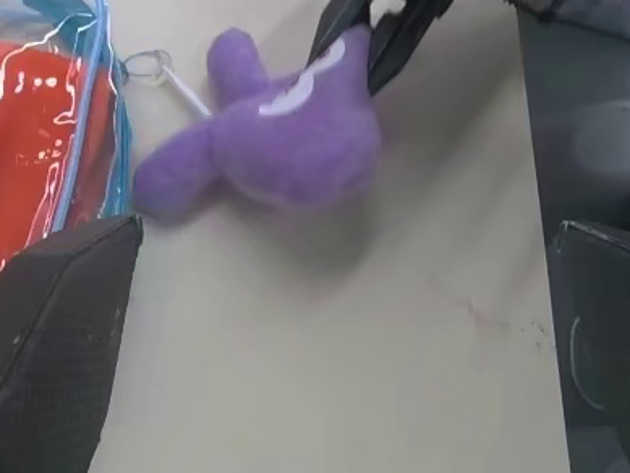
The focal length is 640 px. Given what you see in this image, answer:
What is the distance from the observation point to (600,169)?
1.536ft

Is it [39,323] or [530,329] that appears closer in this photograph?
[39,323]

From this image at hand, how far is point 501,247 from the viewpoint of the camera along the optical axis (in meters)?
0.268

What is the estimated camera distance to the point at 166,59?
0.929ft

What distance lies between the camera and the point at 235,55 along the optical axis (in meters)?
0.265

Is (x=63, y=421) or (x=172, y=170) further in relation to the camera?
(x=172, y=170)

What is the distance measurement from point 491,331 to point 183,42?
185 mm

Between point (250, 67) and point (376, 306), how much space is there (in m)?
0.111

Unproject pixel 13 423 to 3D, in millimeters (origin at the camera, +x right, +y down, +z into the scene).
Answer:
(-29, 18, 61)

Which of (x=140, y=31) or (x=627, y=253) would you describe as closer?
(x=627, y=253)

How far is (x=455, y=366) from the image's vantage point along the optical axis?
244mm

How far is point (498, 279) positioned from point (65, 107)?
181 millimetres

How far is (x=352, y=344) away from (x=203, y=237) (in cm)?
7.0

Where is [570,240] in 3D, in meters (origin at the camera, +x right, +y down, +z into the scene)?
(0.040, 0.001, 0.100)

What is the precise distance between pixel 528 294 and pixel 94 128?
0.182 metres

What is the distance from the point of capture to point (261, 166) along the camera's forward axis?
234mm

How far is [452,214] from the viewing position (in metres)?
0.271

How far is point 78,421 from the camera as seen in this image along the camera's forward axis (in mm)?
77

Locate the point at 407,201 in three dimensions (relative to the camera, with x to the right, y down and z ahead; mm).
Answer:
(39, -15, 269)

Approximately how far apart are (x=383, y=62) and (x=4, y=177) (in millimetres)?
146

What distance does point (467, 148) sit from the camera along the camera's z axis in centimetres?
28.6
